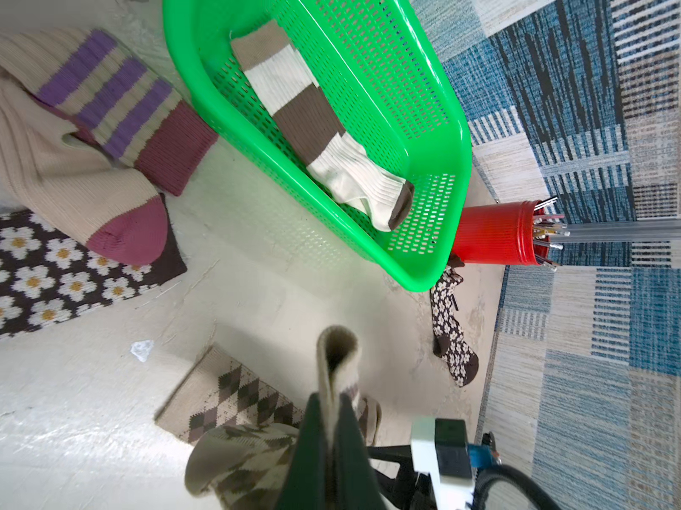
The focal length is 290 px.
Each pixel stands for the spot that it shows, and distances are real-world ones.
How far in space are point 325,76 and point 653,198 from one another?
72.5 centimetres

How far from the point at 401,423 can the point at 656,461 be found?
48.5cm

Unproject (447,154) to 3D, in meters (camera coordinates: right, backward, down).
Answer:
(0.164, -0.436, -0.146)

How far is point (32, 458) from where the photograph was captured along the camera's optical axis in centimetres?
20.1

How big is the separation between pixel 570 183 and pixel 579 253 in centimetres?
20.0

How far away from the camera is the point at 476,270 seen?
0.665m

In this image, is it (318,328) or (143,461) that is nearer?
(143,461)

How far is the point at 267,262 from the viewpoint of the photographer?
1.034ft

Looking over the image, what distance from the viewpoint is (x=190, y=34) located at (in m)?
0.176

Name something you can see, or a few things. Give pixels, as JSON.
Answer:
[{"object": "limp argyle sock", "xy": [338, 347]}]

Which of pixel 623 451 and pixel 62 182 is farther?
pixel 623 451

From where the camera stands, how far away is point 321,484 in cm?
6.2

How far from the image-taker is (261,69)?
288 millimetres

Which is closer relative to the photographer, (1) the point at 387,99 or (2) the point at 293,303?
(2) the point at 293,303

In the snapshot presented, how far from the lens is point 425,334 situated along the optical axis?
52.3cm

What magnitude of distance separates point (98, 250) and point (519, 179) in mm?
787

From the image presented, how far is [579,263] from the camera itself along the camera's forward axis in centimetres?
72.6

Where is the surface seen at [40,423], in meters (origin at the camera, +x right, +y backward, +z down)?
(-0.212, -0.203, 0.112)
